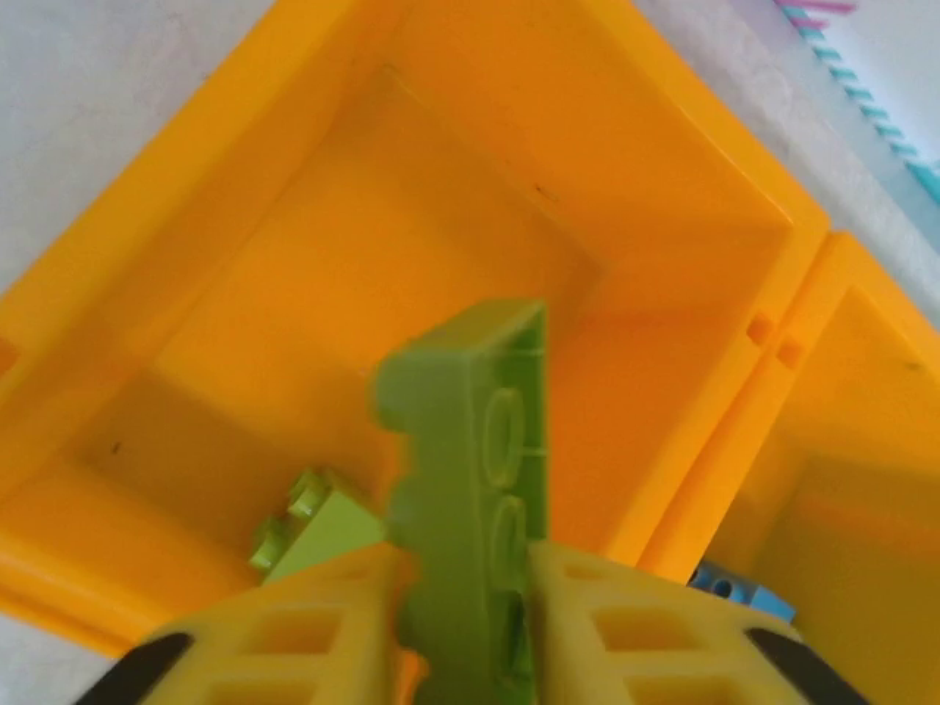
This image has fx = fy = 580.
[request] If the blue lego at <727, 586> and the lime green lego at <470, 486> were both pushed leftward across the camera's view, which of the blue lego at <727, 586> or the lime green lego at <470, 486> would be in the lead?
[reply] The lime green lego
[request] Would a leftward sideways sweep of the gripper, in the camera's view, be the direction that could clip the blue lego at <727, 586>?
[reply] No
